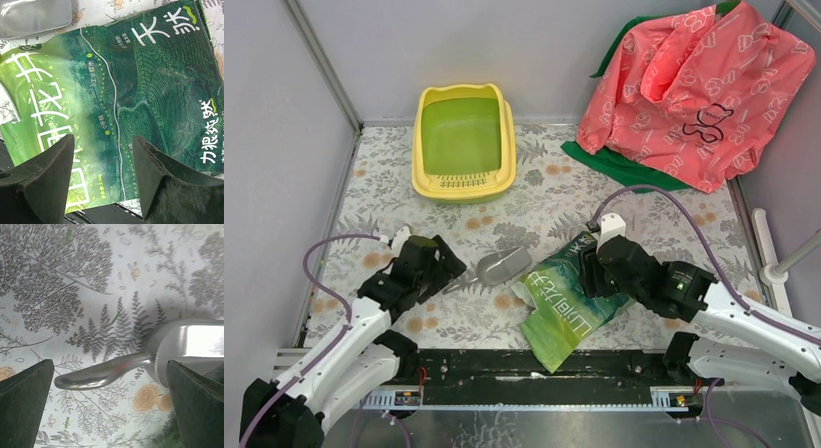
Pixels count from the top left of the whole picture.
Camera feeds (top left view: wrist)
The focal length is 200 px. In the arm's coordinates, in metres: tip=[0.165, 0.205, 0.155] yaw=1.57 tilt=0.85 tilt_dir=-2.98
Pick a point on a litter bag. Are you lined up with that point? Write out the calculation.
Litter bag: pixel (147, 88)
Going straight down, the gripper lands at: (114, 128)
Error right in the image ~ 0.033 m
Error up in the image ~ 0.042 m
Image right, in the arm's axes = (cos(yaw), sin(yaw)) = (cos(1.57), sin(1.57)) = (0.001, 1.000)
Image up, in the arm's axes = (-sin(yaw), cos(yaw)) = (-1.000, 0.001)
Move = error right * image right + error up * image up = 0.033 * (0.001, 1.000) + 0.042 * (-1.000, 0.001) = (-0.042, 0.033) m
Target = tip + move = (0.165, 0.205) + (-0.042, 0.033) = (0.123, 0.238) m
Distance to move = sqrt((-0.042)**2 + 0.033**2) = 0.053 m
Lined up (within 0.02 m)? 0.053 >= 0.02, so no
